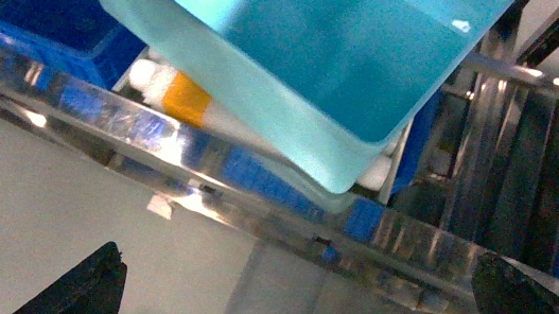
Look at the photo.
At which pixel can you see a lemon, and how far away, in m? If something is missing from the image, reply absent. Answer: absent
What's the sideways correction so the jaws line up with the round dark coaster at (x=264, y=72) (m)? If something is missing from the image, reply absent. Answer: absent
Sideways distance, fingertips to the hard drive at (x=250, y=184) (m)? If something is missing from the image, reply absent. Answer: absent
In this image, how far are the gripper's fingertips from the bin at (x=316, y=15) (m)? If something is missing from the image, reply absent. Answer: Something like 0.374m.
